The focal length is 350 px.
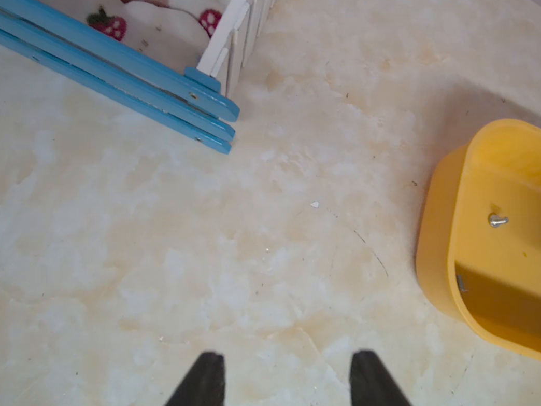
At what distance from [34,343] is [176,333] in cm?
9.5

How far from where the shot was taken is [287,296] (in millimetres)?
290

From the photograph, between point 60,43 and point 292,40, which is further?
point 292,40

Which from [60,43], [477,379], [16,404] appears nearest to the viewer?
[60,43]

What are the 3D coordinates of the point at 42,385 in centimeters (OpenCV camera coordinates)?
(-15.6, 11.6, 25.5)

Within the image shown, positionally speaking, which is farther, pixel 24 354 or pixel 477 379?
pixel 477 379

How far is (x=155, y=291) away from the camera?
27.3 centimetres

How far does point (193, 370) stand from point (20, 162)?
252 mm

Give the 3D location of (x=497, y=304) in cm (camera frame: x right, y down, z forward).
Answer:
(20.8, 8.5, 31.9)

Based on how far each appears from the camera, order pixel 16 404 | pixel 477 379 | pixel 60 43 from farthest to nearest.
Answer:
pixel 477 379
pixel 16 404
pixel 60 43

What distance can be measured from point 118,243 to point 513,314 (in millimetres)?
348

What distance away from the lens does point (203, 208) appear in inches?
11.25

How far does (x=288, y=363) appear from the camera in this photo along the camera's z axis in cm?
28.5

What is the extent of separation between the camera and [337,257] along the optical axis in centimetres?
30.1

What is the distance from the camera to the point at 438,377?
1.004 ft

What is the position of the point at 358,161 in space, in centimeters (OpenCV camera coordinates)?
(8.1, -3.6, 31.4)

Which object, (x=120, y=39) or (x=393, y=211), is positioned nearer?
(x=120, y=39)

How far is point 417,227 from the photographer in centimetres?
31.8

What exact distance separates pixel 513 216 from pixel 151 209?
333 millimetres

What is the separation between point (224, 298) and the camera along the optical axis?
11.08 inches

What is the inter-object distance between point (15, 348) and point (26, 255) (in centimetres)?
5.8

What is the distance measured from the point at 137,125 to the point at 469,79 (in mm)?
326

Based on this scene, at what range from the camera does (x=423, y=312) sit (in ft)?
1.017
